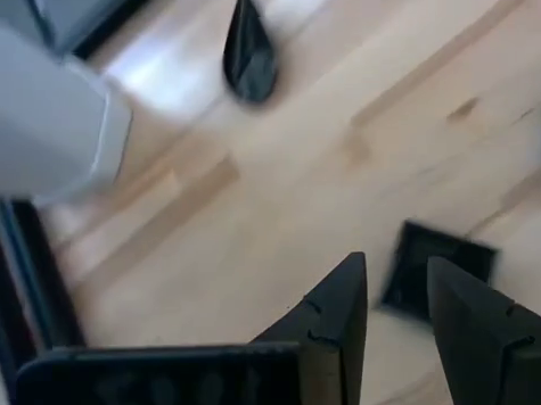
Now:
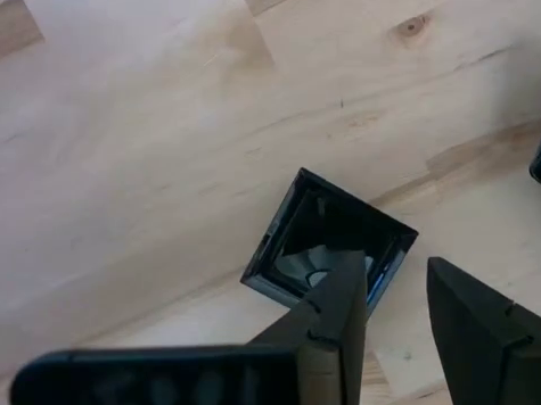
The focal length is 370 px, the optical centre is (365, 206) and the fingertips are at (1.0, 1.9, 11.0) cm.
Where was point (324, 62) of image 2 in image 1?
[408, 146]
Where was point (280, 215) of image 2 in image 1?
[396, 256]
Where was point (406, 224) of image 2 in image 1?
[493, 244]
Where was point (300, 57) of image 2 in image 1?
[391, 147]
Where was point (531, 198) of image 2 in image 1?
out of view
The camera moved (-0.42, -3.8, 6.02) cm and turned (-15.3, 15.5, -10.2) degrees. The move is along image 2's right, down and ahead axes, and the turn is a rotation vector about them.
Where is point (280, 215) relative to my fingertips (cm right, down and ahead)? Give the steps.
In image 1: (396, 256)
Lens distortion: small
Without the rotation = (396, 256) rotated by (15.3, -15.5, 10.2) degrees = (294, 152)
Parallax in y = 152 - 215 = -63 px
Pixels from centre = 152 - 206 = -54 px
Depth = (focal length * move down - pixels from centre * move ahead) / parallax = (370 * (-3.8) - (-54) * 6.02) / (-63) = (-1406 - (-325.08)) / (-63) = -1080.92 / (-63) = 17.2 cm
Right of the camera = (x - centre x) * depth / focal length = (280 - 365) * 17.2 / 370 = -4.0 cm
Down from the camera = (y - centre y) * depth / focal length = (215 - 206) * 17.2 / 370 = 0.4 cm
Offset = (right, down, depth) - fingertips = (-4.0, 0.4, 17.2) - (1.0, 1.9, 11.0) = (-5.0, -1.5, 6.2) cm
Between the fingers? no
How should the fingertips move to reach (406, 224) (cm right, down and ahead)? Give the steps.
In image 1: (493, 244)
Lens distortion: small
Without the rotation = (493, 244) rotated by (15.3, -15.5, 10.2) degrees = (389, 157)
Parallax in y = 157 - 224 = -67 px
Pixels from centre = 157 - 206 = -49 px
Depth = (focal length * move down - pixels from centre * move ahead) / parallax = (370 * (-3.8) - (-49) * 6.02) / (-67) = (-1406 - (-294.98)) / (-67) = -1111.02 / (-67) = 16.6 cm
Right of the camera = (x - centre x) * depth / focal length = (406 - 365) * 16.6 / 370 = 1.8 cm
Down from the camera = (y - centre y) * depth / focal length = (224 - 206) * 16.6 / 370 = 0.8 cm
Offset = (right, down, depth) - fingertips = (1.8, 0.8, 16.6) - (1.0, 1.9, 11.0) = (0.8, -1.1, 5.6) cm
Between the fingers? no
